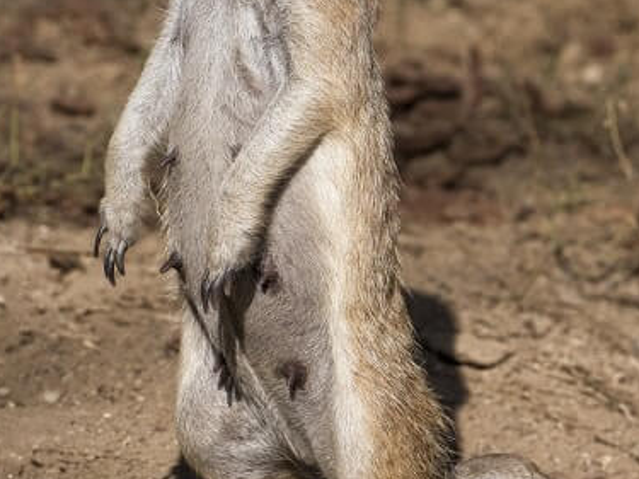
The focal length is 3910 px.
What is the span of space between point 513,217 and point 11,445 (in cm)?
291

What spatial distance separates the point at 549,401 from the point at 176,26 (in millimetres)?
1848

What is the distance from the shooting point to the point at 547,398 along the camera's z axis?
9.60 m

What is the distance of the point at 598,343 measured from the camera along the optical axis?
10188 millimetres

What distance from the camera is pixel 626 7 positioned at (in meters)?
14.5

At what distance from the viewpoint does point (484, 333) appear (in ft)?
32.7

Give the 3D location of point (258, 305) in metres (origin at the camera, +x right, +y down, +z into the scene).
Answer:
(-0.12, 0.13, 7.94)

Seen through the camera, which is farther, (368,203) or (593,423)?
(593,423)

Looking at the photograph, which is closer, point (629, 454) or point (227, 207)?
point (227, 207)

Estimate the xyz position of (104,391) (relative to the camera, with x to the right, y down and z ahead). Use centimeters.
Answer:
(-52, 37, 944)

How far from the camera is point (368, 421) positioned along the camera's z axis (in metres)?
7.42

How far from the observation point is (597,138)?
12478 mm

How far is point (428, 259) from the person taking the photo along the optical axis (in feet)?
35.5

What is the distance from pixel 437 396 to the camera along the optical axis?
872 centimetres

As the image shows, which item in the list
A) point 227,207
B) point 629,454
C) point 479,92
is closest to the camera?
point 227,207

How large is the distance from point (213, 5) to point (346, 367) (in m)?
0.89

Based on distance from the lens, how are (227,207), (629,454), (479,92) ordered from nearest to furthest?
(227,207) < (629,454) < (479,92)

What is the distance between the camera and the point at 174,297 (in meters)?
9.02

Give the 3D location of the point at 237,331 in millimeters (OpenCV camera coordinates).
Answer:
(-169, 190, 8060)

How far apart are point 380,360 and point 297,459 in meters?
0.78

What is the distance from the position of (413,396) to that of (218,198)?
0.56 meters

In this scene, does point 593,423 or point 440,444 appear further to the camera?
point 593,423

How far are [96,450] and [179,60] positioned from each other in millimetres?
1195
